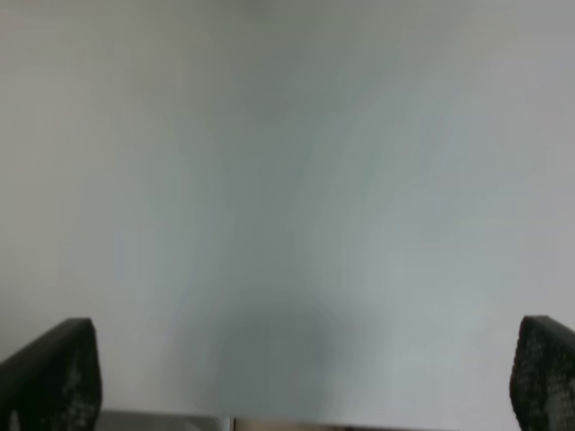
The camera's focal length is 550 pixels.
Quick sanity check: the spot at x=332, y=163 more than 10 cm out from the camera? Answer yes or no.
Yes.
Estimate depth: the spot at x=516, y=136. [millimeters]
Depth: 314 mm.
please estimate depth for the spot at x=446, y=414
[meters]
It's roughly 0.329 m from the lens.
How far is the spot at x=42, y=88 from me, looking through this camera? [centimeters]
Roughly 30.6 cm from the viewpoint.
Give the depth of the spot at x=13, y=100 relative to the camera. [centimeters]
It's roughly 30.6 cm from the lens.
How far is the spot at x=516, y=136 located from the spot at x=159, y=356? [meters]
It comes to 0.241 m.
